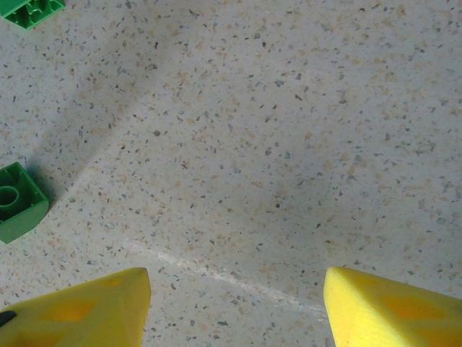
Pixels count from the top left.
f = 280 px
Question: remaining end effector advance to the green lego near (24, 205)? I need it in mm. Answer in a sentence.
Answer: The forward offset of the green lego near (24, 205) from the gripper's fingertips along the tool axis is 73 millimetres.

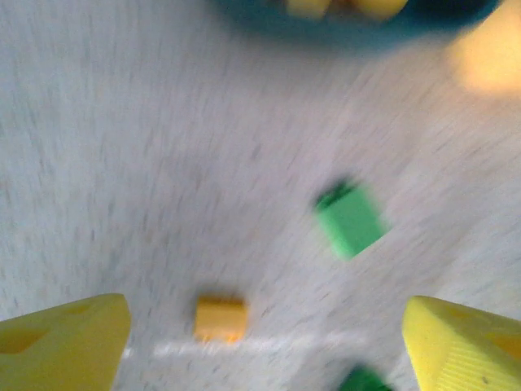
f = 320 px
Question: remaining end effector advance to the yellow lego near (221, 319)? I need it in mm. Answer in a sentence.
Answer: The forward offset of the yellow lego near (221, 319) from the gripper's fingertips along the tool axis is 67 millimetres.

